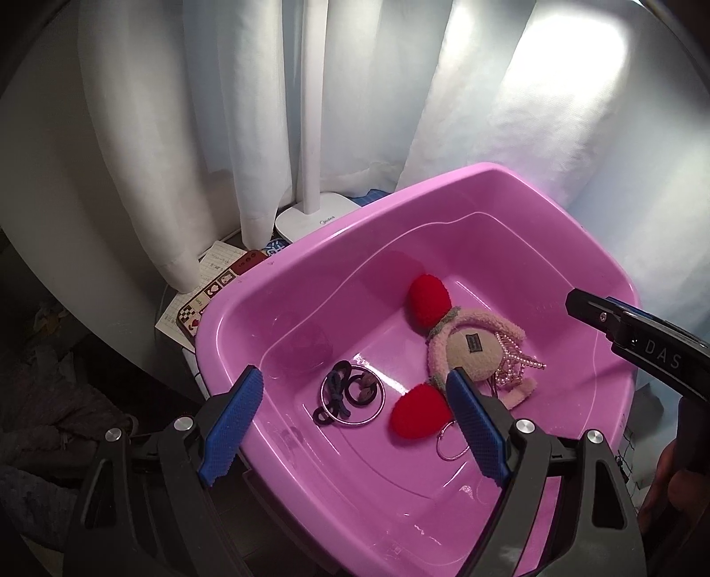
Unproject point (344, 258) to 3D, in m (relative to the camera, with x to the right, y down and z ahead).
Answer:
(-0.008, -0.027, 0.194)

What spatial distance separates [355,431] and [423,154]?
0.374 meters

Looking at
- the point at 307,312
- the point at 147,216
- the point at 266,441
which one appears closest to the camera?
the point at 266,441

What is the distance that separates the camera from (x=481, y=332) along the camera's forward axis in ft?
1.006

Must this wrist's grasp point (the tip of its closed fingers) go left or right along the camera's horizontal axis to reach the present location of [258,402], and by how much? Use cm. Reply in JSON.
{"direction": "left", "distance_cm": 4.2}

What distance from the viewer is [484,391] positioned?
29.9cm

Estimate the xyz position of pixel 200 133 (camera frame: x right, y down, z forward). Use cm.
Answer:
(-20.0, -21.0, 26.3)

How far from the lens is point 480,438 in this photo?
0.251 feet

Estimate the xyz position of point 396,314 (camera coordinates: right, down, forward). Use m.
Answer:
(0.053, 0.022, 0.348)

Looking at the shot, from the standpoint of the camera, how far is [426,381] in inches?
11.86

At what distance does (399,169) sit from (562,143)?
317 mm

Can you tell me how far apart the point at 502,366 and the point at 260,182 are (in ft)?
1.252

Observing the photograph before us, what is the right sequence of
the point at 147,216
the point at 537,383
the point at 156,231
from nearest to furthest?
the point at 147,216 → the point at 156,231 → the point at 537,383

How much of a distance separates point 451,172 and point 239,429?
0.264 meters

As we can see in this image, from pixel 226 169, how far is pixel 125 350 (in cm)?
39.5

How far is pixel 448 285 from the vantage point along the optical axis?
1.273 ft

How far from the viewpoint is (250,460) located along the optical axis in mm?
96

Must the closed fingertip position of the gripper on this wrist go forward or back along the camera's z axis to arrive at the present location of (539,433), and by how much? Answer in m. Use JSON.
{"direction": "back", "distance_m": 0.067}

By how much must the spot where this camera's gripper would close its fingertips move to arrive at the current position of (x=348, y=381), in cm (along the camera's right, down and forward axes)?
(-0.8, 6.1, 16.6)

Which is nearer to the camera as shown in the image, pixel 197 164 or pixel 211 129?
pixel 211 129

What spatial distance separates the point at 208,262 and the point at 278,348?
0.870 feet

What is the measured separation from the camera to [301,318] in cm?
20.1

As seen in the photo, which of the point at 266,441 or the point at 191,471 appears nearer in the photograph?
the point at 191,471

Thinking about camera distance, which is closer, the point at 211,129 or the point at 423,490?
the point at 423,490

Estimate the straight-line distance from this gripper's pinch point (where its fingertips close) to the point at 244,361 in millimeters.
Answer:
70

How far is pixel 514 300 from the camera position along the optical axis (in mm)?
337

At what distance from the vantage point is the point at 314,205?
421 millimetres
